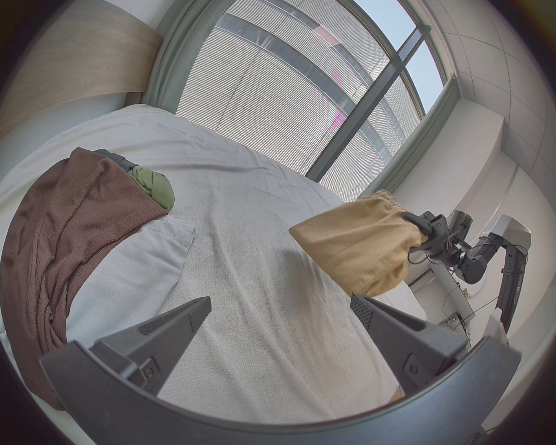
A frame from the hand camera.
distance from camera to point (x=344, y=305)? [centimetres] About 36.1 centimetres from the camera.
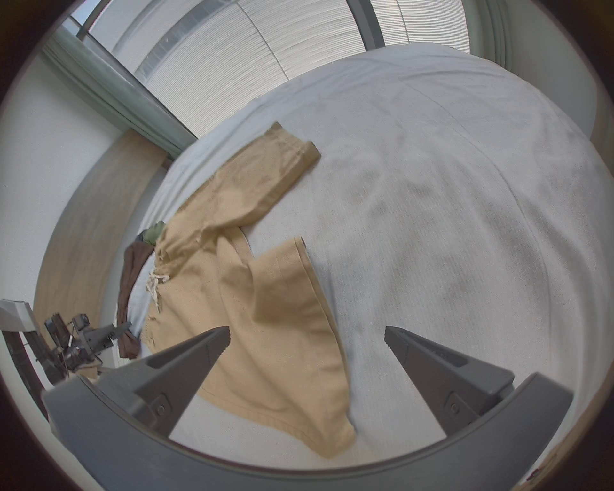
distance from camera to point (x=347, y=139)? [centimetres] About 22.9 centimetres from the camera.
